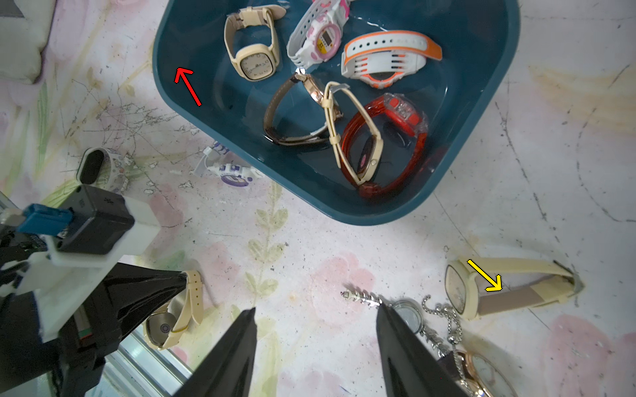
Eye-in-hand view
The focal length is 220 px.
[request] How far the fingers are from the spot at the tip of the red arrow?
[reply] 227 mm.
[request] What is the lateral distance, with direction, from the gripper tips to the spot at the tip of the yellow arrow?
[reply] Right 145 mm.
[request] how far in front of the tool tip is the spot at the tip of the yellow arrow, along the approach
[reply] 65 mm.
